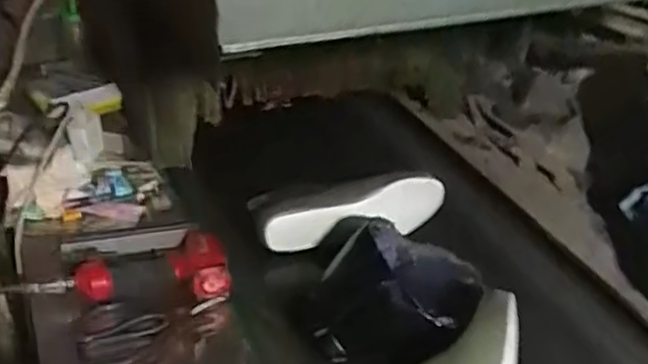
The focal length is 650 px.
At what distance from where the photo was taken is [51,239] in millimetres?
968

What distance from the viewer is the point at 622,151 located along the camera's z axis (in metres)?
0.980

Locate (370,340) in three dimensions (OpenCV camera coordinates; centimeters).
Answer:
(5.2, 17.6, 72.3)

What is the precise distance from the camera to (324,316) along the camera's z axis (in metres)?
0.741

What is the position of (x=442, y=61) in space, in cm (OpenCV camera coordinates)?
(20.9, -21.2, 114.2)

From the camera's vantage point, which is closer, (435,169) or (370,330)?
(370,330)

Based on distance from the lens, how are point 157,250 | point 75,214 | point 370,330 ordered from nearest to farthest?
point 370,330, point 157,250, point 75,214

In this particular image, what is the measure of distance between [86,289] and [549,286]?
0.658 m

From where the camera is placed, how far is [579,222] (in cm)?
108.4

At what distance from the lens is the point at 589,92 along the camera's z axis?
3.433 ft

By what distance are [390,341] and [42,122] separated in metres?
0.872

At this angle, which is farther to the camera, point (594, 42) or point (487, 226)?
point (594, 42)

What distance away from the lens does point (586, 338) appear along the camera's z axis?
974 mm

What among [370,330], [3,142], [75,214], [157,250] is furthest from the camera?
[3,142]

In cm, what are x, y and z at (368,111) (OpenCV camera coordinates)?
(7.2, -11.5, 105.6)

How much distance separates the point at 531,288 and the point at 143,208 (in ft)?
2.028

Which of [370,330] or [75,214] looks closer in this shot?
[370,330]

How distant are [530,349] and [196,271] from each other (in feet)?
1.788

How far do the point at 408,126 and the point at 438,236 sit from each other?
20.0 cm

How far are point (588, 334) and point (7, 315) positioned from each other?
99.3cm

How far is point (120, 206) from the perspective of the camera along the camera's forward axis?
102.7cm

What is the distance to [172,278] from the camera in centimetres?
80.7

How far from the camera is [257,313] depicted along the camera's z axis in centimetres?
78.6
